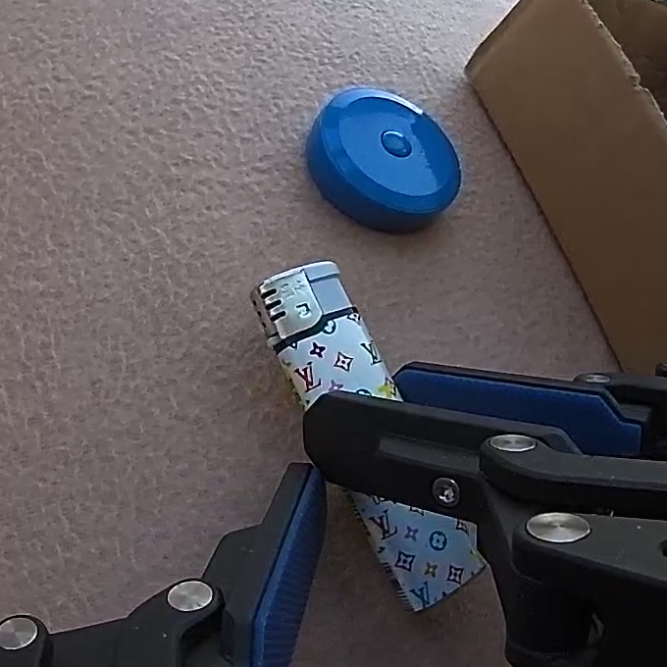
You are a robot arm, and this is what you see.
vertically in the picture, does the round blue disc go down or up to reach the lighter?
down

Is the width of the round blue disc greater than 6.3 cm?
no

